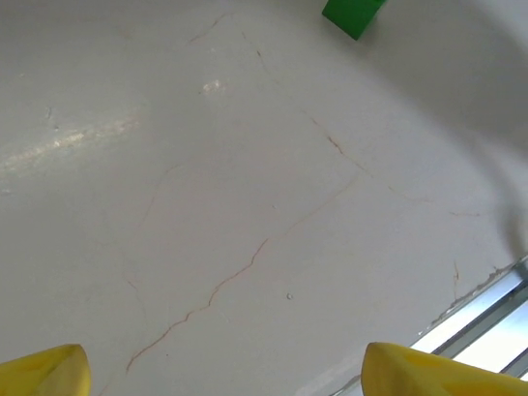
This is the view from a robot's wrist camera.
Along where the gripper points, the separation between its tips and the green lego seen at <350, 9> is 21.8 cm.
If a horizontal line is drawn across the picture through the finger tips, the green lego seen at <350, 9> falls above it.
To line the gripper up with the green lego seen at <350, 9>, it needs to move 8.4 cm to the right.
